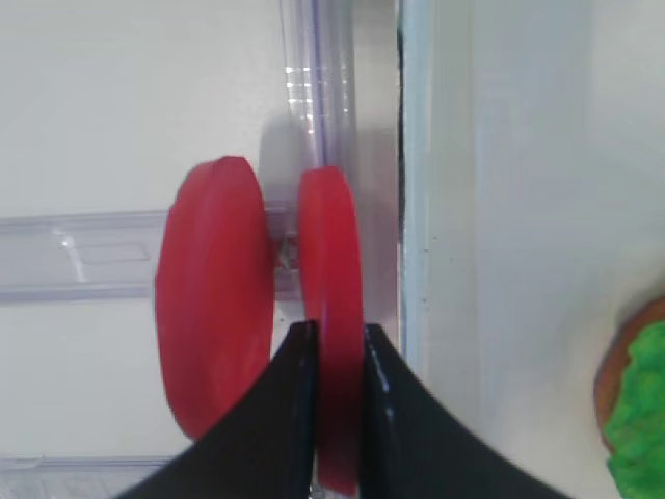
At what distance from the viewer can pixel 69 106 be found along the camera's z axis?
0.182m

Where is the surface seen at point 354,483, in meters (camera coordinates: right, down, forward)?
(0.004, 0.049, 0.097)

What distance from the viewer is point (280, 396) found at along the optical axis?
0.084 meters

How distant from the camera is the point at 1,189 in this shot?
0.195 meters

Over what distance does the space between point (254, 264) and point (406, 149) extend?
0.064 m

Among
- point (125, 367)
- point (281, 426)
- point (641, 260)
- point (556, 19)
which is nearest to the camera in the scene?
point (281, 426)

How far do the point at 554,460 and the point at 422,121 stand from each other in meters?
0.147

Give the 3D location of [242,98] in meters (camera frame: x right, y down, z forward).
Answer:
(-0.031, -0.043, 0.174)

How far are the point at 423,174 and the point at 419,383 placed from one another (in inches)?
3.85

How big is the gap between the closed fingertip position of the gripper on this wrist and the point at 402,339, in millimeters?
81

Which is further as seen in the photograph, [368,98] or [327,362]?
[368,98]

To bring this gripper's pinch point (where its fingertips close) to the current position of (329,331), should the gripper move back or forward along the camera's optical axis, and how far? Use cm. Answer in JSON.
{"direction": "back", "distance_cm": 2.7}

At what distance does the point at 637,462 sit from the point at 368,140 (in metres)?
0.148

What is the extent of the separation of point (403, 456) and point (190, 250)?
0.064m

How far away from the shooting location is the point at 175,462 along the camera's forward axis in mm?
66

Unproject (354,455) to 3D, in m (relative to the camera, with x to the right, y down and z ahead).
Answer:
(0.004, 0.043, 0.096)

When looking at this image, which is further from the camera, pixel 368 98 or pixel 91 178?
pixel 91 178

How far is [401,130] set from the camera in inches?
6.73

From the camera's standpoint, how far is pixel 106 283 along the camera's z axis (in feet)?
0.670

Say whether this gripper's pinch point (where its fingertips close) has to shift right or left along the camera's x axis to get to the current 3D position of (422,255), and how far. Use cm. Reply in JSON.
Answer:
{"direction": "right", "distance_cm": 3.1}

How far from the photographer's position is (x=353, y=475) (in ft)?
0.318

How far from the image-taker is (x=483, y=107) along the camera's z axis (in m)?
0.165

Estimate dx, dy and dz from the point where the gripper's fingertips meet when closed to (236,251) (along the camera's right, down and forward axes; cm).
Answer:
(-2.7, -2.1, 1.5)

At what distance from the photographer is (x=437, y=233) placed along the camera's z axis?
18.1cm

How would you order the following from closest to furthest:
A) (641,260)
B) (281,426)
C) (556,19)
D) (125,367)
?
(281,426)
(556,19)
(641,260)
(125,367)

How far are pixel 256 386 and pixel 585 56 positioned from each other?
0.452ft

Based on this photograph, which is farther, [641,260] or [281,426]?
[641,260]
